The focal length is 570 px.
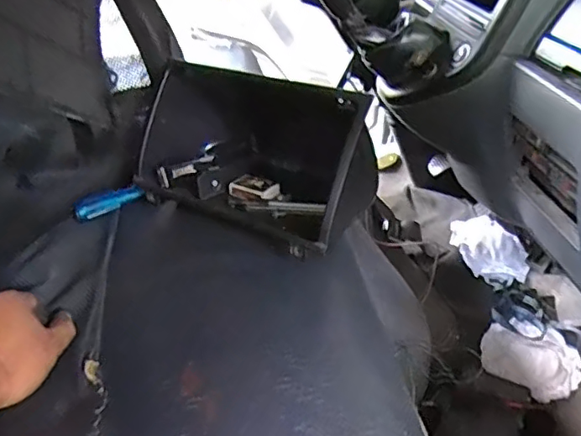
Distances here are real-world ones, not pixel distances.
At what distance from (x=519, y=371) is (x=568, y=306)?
0.565 feet

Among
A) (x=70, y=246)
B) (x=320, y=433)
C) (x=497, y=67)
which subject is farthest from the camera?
(x=497, y=67)

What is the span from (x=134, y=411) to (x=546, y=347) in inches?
31.04

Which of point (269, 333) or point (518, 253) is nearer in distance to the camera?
point (269, 333)

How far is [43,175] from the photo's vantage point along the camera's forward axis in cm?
71.8

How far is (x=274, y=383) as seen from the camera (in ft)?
1.628

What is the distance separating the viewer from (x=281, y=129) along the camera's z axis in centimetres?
73.3

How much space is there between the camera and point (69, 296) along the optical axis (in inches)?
24.21

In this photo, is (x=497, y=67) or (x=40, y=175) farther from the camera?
(x=497, y=67)

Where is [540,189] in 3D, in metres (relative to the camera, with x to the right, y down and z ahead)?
(0.363, -0.041, 0.827)

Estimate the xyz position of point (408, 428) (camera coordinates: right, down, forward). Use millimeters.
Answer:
(97, 173, 469)

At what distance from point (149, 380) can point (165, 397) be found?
2.9 centimetres

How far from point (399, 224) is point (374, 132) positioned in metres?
0.699

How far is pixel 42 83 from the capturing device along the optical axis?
31.61 inches

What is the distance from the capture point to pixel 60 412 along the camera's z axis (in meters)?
0.488

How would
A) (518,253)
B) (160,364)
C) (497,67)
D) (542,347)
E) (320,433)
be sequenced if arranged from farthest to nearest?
(518,253) → (542,347) → (497,67) → (160,364) → (320,433)

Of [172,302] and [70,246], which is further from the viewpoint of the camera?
[70,246]

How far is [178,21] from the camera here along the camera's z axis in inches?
82.91

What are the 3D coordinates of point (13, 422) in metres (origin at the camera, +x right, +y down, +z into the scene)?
(-0.238, 0.176, 0.488)

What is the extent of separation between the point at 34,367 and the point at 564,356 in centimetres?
86.6

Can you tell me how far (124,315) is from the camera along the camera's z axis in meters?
0.590

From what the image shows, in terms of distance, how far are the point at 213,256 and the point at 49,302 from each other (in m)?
0.180

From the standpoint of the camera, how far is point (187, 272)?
2.092 feet
